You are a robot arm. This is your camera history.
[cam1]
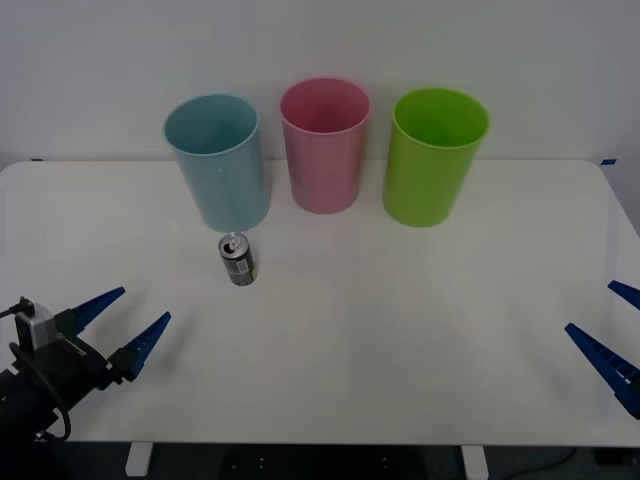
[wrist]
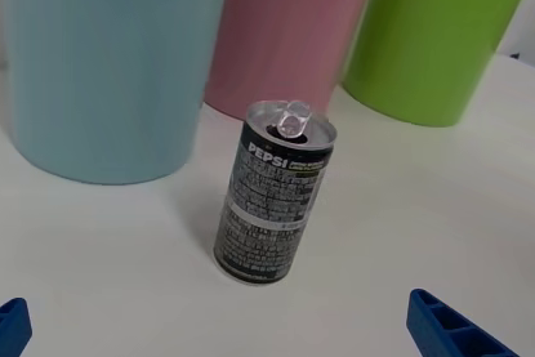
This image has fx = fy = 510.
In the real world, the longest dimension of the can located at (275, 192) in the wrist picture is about 4.5 inches.
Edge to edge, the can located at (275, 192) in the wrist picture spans 2.0 inches.
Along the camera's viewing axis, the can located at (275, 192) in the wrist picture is 11.0 inches out.
